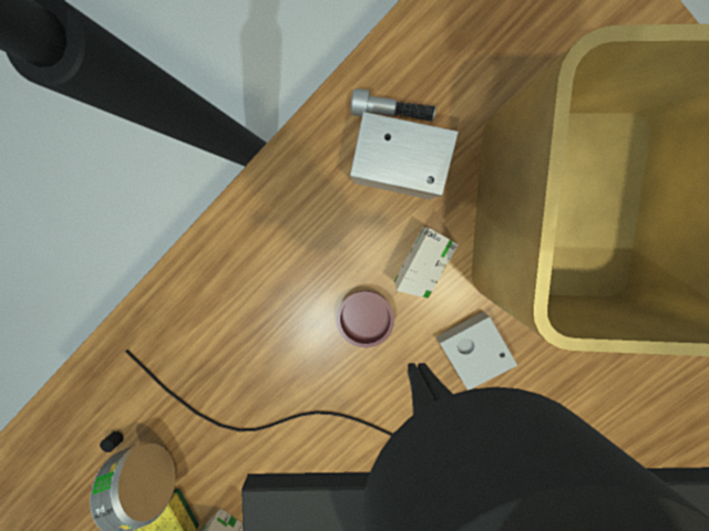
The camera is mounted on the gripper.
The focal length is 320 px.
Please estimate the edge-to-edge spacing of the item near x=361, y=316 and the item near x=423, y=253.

about 2.0 cm

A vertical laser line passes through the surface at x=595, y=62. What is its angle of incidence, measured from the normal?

about 90°

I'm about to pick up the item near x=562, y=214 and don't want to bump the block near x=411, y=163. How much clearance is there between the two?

about 3.9 cm

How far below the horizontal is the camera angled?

about 81°

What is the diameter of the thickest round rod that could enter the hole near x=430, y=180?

about 0.7 cm

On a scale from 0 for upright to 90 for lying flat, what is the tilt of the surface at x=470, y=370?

about 90°

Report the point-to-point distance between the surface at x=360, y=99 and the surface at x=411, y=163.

about 9.0 cm

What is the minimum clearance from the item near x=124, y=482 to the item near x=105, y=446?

about 1.9 cm

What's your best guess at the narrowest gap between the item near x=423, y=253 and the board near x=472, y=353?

about 4.4 cm

